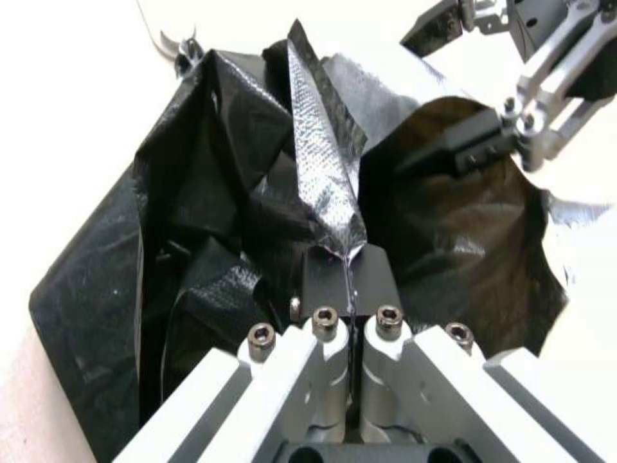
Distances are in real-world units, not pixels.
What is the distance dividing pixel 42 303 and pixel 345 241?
188 millimetres

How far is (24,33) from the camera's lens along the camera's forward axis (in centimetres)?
22.3

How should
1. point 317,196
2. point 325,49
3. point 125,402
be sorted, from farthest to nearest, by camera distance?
point 325,49 > point 125,402 > point 317,196

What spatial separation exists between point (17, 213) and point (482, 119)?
303 mm

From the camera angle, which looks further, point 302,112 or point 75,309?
point 75,309

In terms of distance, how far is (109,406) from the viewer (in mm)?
182

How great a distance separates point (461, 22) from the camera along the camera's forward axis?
22.2 cm

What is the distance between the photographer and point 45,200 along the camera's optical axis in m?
0.216

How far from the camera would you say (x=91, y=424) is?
180mm

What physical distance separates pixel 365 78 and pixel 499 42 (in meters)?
0.360

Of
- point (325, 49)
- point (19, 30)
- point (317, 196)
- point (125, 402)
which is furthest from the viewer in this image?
point (325, 49)

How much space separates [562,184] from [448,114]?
396 mm

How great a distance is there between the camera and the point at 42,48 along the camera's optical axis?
0.226 meters

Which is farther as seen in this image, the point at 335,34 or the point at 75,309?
the point at 335,34

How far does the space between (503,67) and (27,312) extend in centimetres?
55.1

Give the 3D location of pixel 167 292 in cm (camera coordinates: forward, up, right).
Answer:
(19.9, -2.9, -9.0)

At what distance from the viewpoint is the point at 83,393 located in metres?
0.181

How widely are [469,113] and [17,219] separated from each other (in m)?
0.297

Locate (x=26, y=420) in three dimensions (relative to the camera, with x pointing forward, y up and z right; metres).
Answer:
(0.199, -0.090, -0.180)

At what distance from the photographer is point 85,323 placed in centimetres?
18.6

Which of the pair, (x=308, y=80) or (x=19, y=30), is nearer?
(x=308, y=80)

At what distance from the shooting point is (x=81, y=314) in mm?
187

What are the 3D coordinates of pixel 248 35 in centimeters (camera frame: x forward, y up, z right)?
(29.0, 13.7, -5.6)
